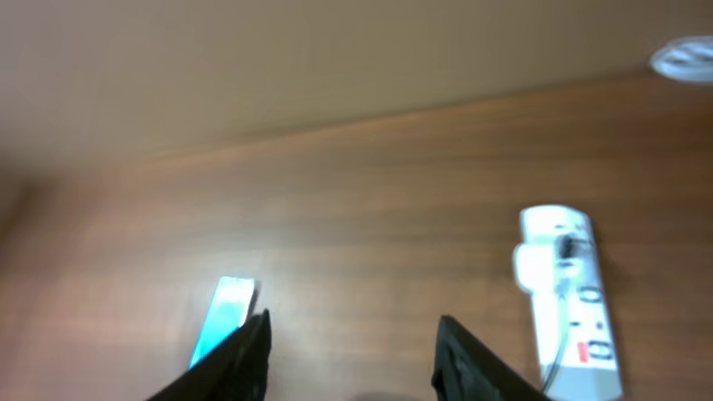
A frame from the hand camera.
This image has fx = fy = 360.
* **proximity winner the spot at pixel (521, 312) vs the spot at pixel (158, 49):** the spot at pixel (521, 312)
* **proximity winner the spot at pixel (260, 227) vs the spot at pixel (594, 137):** the spot at pixel (594, 137)
* **proximity winner the spot at pixel (618, 23) vs the spot at pixel (246, 213):** the spot at pixel (618, 23)
* **viewer distance to the spot at pixel (577, 310):** 36.4 centimeters
* **3D distance between the spot at pixel (246, 213) and the spot at pixel (618, 23):** 59.4 centimeters
